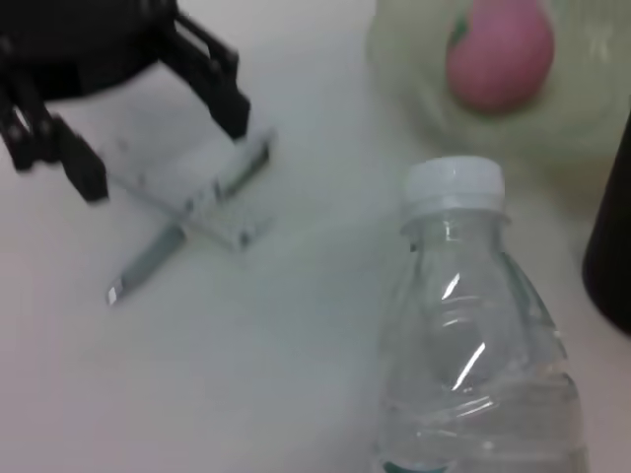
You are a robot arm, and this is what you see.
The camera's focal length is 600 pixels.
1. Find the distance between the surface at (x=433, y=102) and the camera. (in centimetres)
38.4 cm
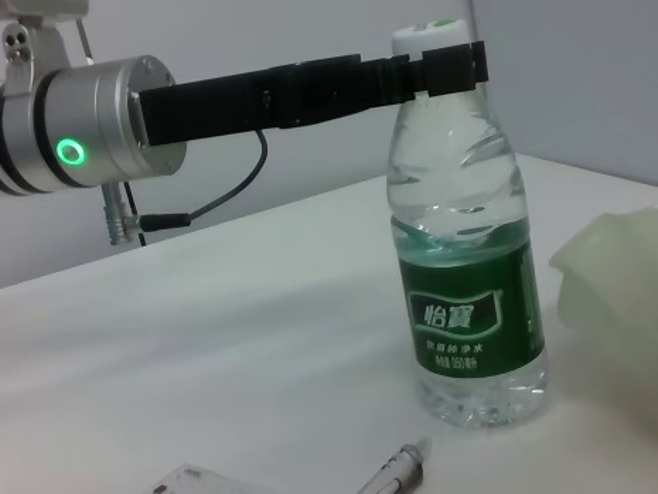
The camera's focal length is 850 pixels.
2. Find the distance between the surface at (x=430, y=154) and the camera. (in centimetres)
35.4 cm
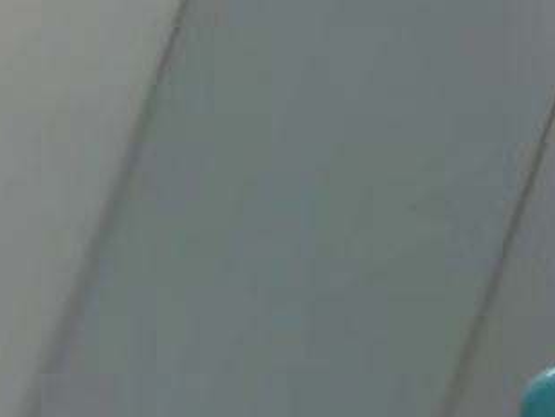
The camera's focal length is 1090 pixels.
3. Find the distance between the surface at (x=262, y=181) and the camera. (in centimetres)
75.6 cm
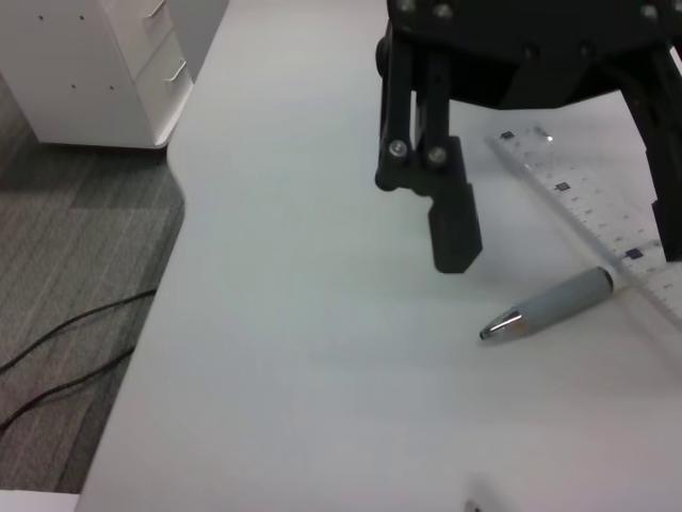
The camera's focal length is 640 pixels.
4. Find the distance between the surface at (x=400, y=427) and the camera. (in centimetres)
22.6 cm
